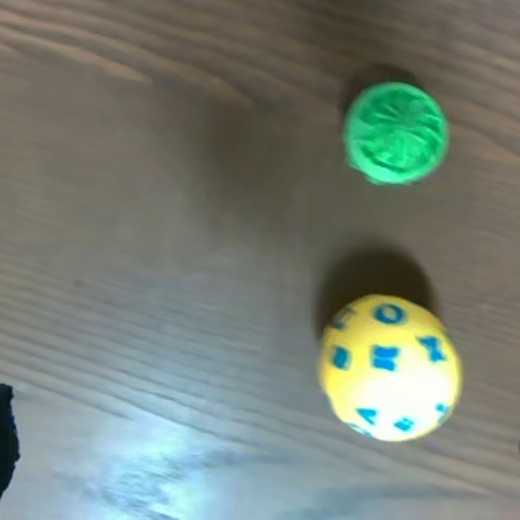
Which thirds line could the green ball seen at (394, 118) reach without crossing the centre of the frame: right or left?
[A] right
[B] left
A
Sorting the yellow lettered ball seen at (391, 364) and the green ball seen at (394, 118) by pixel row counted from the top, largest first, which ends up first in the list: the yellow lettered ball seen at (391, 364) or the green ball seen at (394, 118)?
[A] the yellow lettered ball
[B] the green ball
A
